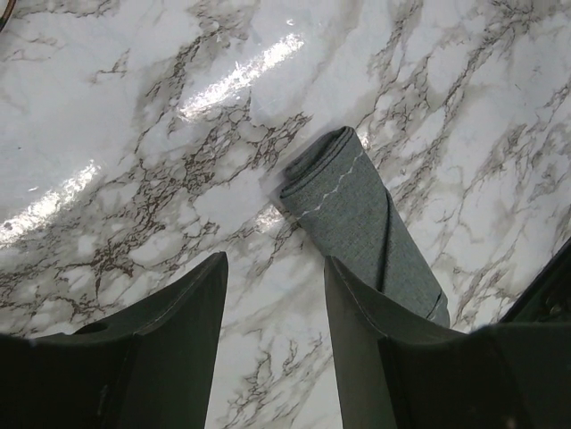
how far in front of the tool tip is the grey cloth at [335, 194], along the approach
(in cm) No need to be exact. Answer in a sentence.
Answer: Only counting the approach direction, the grey cloth at [335, 194] is forward of the fingertip plane by 12 cm.
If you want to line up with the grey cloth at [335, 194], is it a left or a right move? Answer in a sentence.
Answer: Measured against the claw, the grey cloth at [335, 194] lies right.
